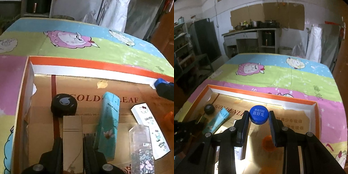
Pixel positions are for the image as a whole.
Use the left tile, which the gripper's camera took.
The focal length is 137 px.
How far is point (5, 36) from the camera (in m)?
0.27
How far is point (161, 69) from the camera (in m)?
0.32
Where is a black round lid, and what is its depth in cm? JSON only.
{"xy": [64, 105], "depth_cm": 14.8}
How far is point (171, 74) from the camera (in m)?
0.32
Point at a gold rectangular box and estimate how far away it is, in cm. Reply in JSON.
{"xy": [73, 146], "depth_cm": 11.4}
